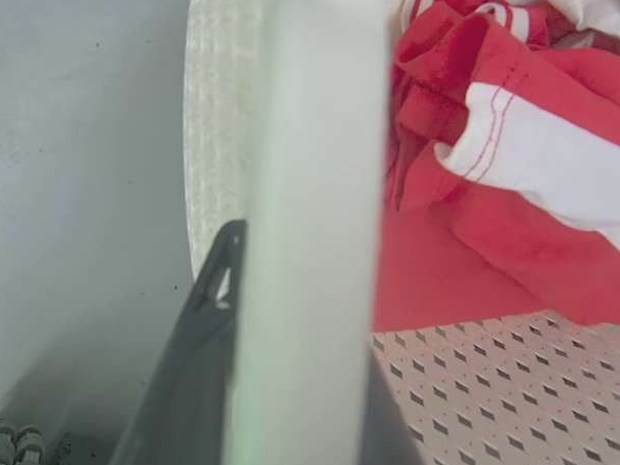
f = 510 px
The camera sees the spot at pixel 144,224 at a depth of 40 centimeters.
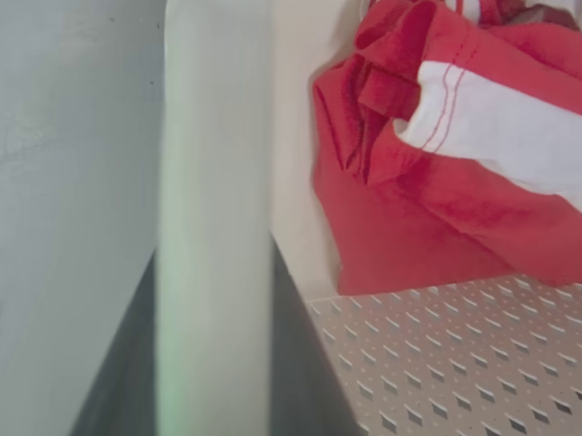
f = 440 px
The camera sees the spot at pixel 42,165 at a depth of 24 centimeters.
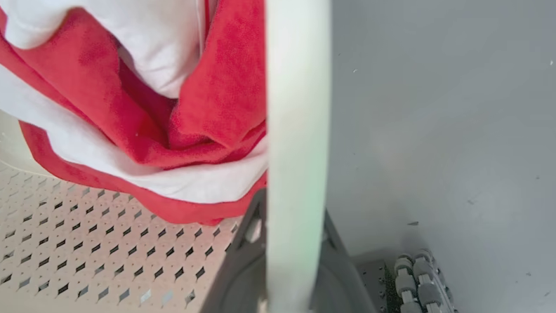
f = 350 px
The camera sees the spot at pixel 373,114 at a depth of 42 centimeters.
